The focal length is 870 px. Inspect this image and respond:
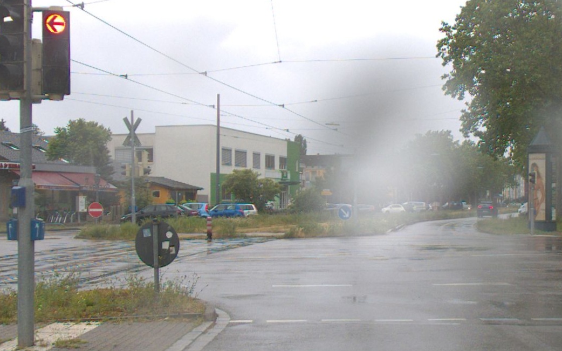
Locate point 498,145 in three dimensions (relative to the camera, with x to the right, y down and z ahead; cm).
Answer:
(1429, -186, 5646)

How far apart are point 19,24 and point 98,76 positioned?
2.98 feet

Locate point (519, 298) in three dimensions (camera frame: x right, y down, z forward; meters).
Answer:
(3.73, 1.83, 13.37)

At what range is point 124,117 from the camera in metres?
38.9

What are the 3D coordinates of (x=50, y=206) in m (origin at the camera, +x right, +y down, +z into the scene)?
(-16.93, 2.18, 65.50)

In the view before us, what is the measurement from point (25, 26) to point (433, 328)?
5473 millimetres

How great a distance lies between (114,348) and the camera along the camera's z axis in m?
8.91

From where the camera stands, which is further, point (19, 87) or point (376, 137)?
point (376, 137)

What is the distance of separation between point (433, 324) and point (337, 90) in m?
26.0

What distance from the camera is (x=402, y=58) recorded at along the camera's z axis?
30.3 metres

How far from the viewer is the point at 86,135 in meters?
70.9

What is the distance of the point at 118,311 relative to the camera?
36.4ft

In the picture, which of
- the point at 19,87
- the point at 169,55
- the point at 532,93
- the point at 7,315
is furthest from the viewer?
the point at 532,93

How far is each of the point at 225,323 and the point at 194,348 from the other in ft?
5.59

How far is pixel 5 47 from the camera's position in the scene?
8.79 m

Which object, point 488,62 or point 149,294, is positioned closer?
point 149,294

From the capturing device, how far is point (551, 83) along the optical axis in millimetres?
48532

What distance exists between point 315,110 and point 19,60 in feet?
90.9

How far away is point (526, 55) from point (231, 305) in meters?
40.2

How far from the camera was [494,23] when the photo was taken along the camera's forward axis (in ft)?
161

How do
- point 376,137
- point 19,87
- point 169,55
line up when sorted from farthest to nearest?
point 376,137, point 169,55, point 19,87

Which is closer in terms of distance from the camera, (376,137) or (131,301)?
(131,301)

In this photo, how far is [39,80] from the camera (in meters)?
9.12
